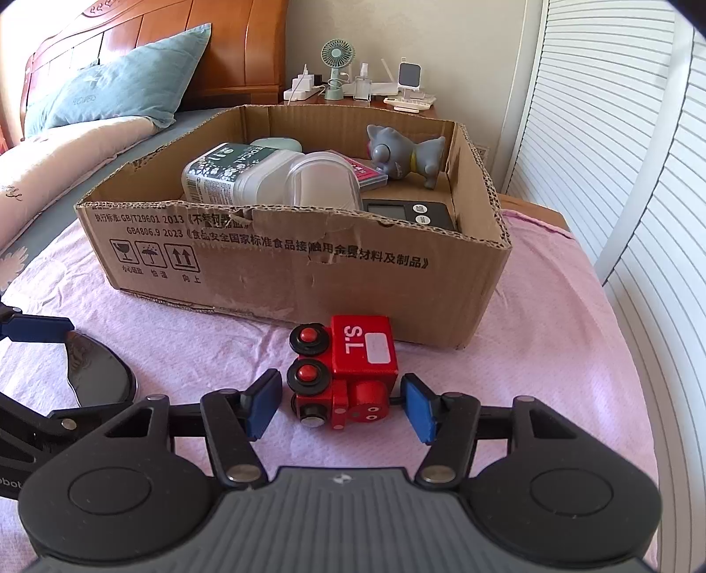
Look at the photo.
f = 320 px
Question: How far is the spot at pixel (220,104) from where the picture was taken, in millimeters? Leave out the unit.
Answer: 917

Question: is the spot at pixel (87,160) closer than 200mm to the camera
Return a boolean.
Answer: False

Question: Can you tell me whether the spot at pixel (357,418) or the spot at pixel (236,322) is closer to the camera?
Answer: spot at pixel (357,418)

Question: How far apart are the spot at pixel (87,160) and the spot at pixel (338,70) in real space, point to point, in millimeters? Leave out the unit.
Answer: 765

Question: Report the point-to-point distance between the spot at pixel (420,97) and the spot at pixel (236,322). (in millimeters) Leave out the unit.
Answer: 995

Question: Depth ordering question: the spot at pixel (483,172) in front of the spot at pixel (338,70) relative to the camera? Return a boolean.
Answer: True

Question: Are the camera and the spot at pixel (420,97) less than 700mm apart? Return a boolean.
Answer: False

